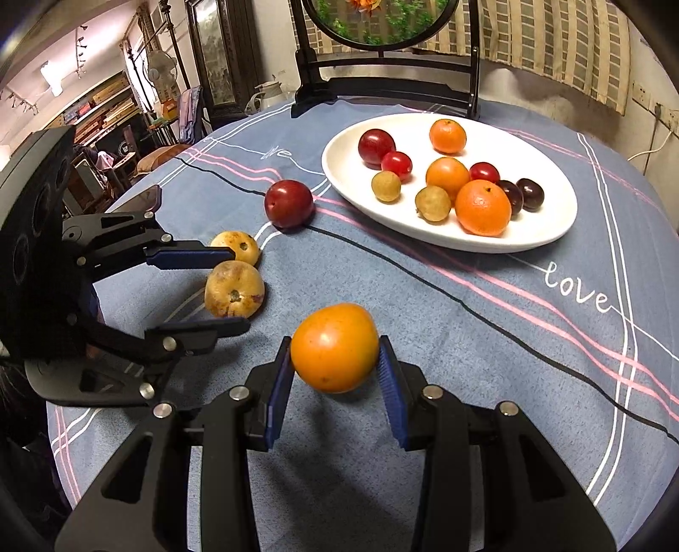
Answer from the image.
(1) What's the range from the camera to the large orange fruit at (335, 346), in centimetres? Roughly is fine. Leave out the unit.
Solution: 10
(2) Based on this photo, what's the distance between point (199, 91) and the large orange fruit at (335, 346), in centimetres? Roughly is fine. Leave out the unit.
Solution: 207
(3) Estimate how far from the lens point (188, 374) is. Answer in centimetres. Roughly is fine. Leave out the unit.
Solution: 15
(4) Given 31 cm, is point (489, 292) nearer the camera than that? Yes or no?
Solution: Yes.
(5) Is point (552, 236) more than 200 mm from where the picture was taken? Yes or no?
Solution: No.
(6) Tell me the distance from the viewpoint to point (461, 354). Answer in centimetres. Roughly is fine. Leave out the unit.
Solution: 13
